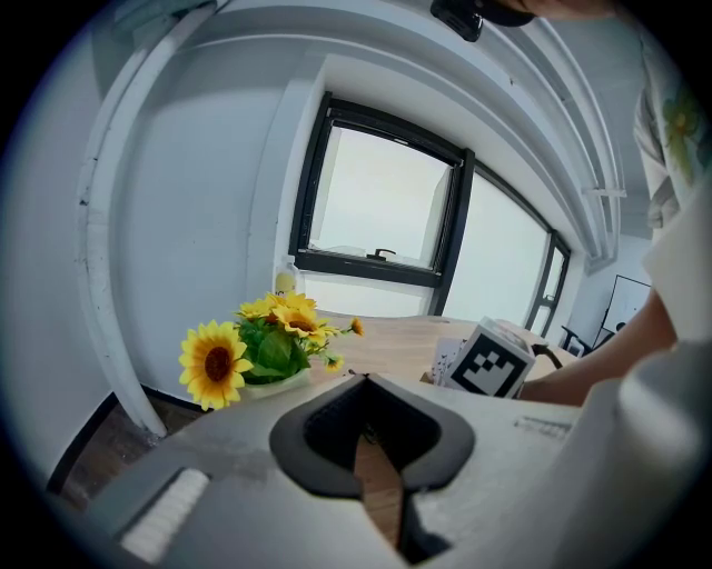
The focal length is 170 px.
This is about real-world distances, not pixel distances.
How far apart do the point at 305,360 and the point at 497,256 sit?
1539 mm

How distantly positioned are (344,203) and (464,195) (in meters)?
0.73

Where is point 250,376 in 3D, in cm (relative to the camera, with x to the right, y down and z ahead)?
(-13.1, 11.0, 17.1)

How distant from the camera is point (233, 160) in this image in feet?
1.30

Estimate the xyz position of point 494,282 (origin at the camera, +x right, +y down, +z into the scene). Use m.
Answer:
(1.139, -0.033, 1.172)

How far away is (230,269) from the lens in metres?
0.48

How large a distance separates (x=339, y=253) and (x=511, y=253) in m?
1.47

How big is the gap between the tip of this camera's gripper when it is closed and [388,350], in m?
0.35

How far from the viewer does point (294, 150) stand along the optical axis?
457 millimetres

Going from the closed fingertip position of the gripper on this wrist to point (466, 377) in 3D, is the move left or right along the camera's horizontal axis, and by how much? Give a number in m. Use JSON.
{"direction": "right", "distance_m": 0.091}

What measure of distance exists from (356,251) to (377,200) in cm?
31.1

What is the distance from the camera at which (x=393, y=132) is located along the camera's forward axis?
69.4cm

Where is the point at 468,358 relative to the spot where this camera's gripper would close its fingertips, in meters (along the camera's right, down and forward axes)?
(0.093, 0.012, 0.019)

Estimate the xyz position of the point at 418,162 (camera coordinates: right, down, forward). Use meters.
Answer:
(0.363, -0.738, 0.829)

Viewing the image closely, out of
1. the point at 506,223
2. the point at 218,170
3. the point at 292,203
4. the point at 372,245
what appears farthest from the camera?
the point at 506,223

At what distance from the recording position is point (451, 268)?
3.192 ft

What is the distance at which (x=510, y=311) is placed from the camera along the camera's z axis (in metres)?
1.34

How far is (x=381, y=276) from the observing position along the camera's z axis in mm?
922

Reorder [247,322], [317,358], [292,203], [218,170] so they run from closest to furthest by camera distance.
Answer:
[247,322] < [317,358] < [218,170] < [292,203]

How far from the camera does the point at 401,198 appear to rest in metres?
0.88

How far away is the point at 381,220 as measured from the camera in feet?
2.96

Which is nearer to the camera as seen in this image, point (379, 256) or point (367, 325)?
point (367, 325)

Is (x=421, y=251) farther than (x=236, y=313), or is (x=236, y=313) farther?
(x=421, y=251)

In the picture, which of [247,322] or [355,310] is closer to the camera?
[247,322]

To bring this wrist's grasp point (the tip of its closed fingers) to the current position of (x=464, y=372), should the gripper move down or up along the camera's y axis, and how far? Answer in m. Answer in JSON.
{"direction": "down", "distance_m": 0.025}

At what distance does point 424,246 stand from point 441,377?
889 mm

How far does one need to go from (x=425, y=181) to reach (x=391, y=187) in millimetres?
235
